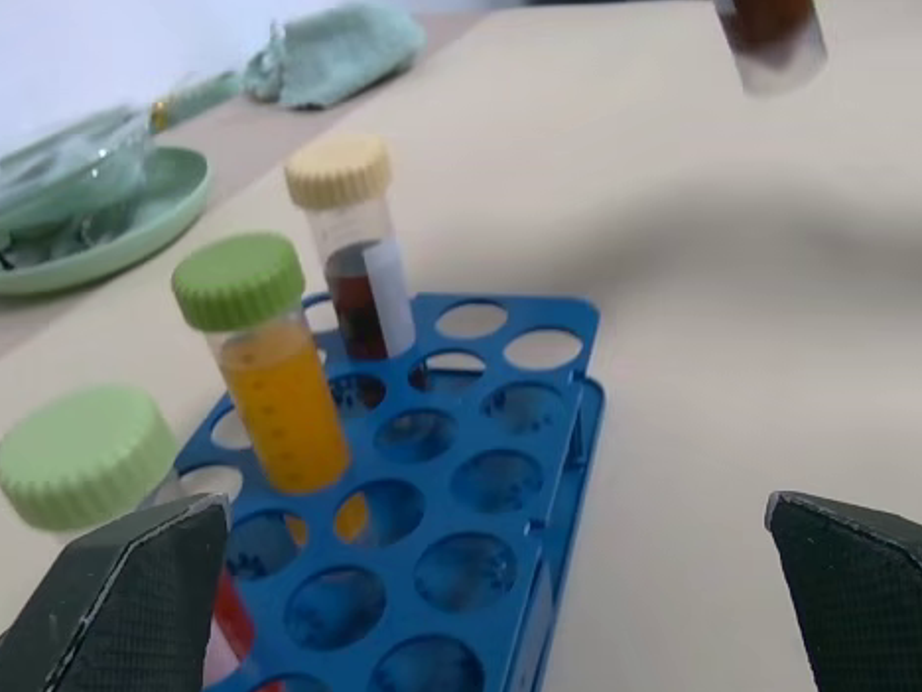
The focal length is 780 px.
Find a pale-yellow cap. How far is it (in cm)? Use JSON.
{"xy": [337, 172], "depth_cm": 24.0}
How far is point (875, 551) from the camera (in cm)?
7.8
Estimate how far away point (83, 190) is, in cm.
49.5
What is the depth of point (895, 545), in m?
0.07
